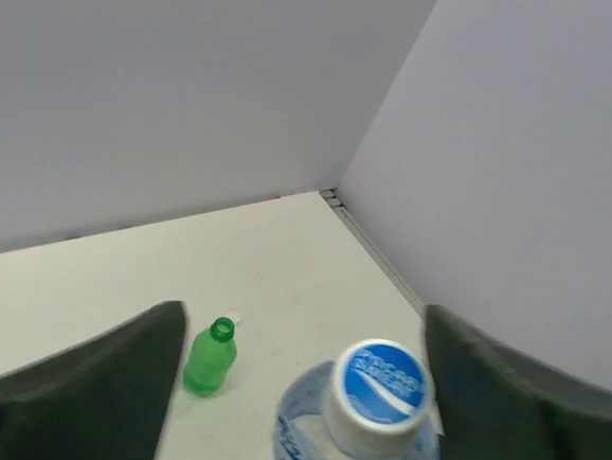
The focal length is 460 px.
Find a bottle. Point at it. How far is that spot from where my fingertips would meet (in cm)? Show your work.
Where the fingertips would meet: at (303, 312), depth ≈ 14.9 cm
Bottle: at (214, 350), depth ≈ 59.5 cm
Forward = object depth − fingertip depth = 59.5 − 14.9 = 44.6 cm
Right of the fingertips ≈ -13.1 cm
Down from the fingertips ≈ 10.0 cm
Distance = √(forward² + right² + down²) = √(44.6² + (-13.1)² + 10.0²) = 47.5 cm
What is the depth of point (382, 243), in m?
1.092
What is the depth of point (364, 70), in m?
0.882
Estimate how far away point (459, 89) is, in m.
0.864
